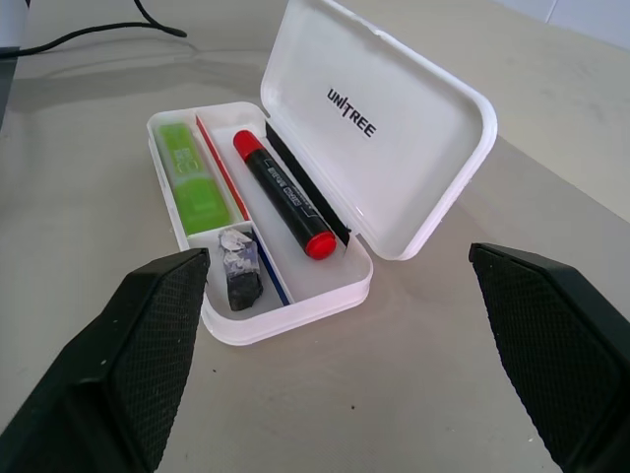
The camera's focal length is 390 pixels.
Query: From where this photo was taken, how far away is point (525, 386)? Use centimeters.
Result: Maybe 7.7 centimeters.
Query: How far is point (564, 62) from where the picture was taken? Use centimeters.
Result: Maybe 49.8 centimeters.
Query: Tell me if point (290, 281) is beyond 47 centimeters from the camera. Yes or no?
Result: no
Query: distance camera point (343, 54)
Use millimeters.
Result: About 241 millimeters from the camera.
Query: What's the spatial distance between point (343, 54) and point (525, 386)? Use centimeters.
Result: Close to 21.9 centimeters.
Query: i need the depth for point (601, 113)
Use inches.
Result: The depth is 15.2 inches.
